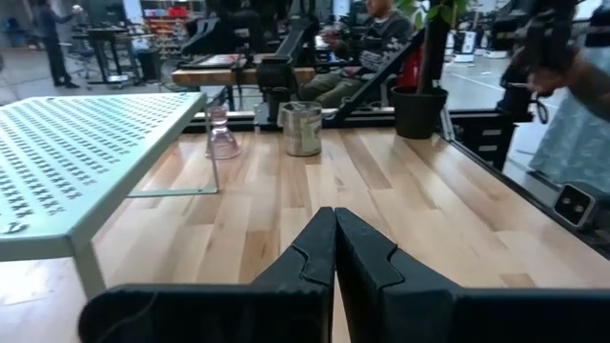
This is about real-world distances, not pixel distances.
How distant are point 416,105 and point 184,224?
488mm

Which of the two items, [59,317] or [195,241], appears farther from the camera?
[195,241]

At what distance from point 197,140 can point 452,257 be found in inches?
22.24

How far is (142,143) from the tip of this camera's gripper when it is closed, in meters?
0.208

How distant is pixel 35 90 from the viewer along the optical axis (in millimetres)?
3555

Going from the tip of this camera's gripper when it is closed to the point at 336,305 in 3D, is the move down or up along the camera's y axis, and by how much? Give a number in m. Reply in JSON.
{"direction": "down", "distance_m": 0.103}

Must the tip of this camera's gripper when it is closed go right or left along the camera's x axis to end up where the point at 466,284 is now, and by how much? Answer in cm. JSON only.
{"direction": "right", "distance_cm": 14.8}

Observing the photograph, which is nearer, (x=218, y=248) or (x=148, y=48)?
(x=218, y=248)

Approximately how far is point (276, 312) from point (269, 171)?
0.514m

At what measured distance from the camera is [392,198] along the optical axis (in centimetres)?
45.6

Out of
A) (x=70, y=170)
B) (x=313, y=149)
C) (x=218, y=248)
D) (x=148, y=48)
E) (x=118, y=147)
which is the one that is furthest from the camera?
(x=148, y=48)

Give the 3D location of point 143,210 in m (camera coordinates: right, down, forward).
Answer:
(-0.234, 0.051, 0.438)

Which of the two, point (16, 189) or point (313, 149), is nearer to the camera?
point (16, 189)

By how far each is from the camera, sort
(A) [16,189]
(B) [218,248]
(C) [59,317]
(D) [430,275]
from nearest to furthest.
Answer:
(D) [430,275], (A) [16,189], (C) [59,317], (B) [218,248]

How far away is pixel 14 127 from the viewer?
0.298 m

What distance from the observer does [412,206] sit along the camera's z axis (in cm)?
43.6

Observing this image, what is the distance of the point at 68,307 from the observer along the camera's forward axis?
28.8 centimetres

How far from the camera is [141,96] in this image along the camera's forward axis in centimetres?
40.7

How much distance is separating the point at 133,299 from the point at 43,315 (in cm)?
35.1

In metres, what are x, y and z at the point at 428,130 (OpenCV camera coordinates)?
(0.257, -0.094, 0.654)

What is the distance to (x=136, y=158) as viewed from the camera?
0.224 m

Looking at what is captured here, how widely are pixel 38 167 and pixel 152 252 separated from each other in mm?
171

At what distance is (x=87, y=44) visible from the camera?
372.2 centimetres

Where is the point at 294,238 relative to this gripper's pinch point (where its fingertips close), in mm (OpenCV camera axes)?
(-26, 59, 267)

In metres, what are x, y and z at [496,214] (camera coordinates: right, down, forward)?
(0.253, 0.054, 0.411)

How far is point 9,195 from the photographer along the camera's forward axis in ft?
0.586

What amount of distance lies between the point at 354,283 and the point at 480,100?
9.992 ft
